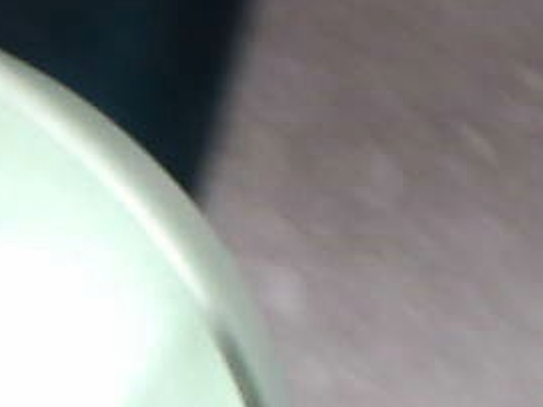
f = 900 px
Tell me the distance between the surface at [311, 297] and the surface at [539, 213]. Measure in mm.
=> 70 millimeters.
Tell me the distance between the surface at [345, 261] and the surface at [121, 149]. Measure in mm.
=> 168 millimeters.
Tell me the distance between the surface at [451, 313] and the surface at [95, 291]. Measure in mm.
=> 144 millimeters.
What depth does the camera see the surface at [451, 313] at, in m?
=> 0.26 meters.
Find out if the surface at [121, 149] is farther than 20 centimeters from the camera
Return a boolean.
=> False
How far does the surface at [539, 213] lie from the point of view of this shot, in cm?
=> 25 centimeters.
